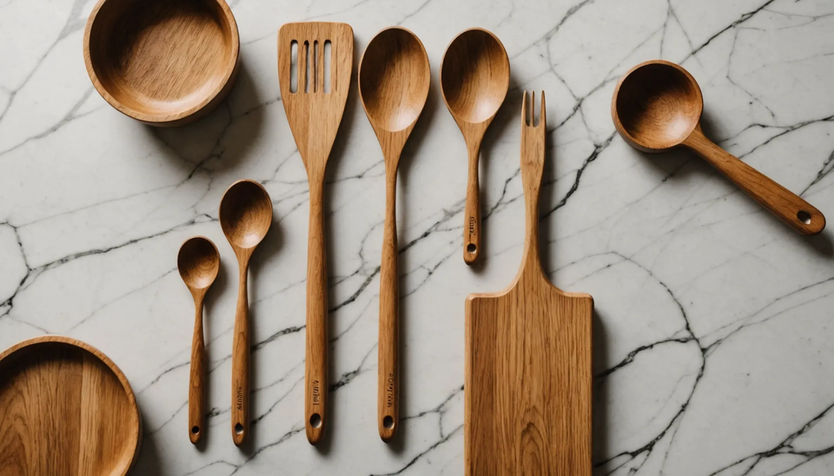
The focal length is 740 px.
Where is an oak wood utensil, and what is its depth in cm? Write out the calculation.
Position in the image: (314, 152)
Edges: (314, 22), (314, 442)
Size in the image = 442 − 22 = 420 px
Real size ≈ 30.0 cm
Distance from the camera = focal length × real size ÷ size in the image = 740 × 30.0 ÷ 420 = 52.9 cm
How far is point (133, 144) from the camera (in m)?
0.545
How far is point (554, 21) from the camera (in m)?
0.545
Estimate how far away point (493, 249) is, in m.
0.533
